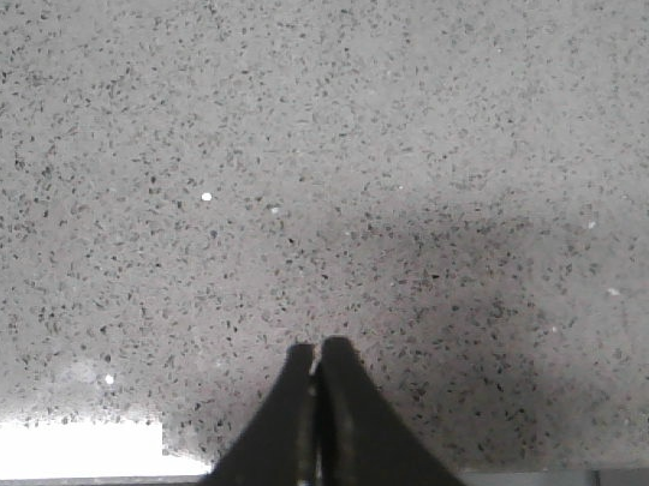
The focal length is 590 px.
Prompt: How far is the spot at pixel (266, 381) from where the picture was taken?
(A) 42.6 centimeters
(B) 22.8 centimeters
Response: B

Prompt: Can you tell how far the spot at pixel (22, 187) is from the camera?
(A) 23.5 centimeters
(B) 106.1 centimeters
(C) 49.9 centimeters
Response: A

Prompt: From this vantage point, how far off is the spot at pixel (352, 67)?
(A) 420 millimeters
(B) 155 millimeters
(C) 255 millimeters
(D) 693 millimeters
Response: C

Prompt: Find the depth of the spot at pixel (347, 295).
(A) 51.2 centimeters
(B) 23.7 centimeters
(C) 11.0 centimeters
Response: B

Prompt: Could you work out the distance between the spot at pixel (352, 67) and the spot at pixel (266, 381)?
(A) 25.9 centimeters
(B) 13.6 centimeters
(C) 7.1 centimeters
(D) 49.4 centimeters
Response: B

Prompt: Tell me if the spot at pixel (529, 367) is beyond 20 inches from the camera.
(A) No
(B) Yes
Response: A

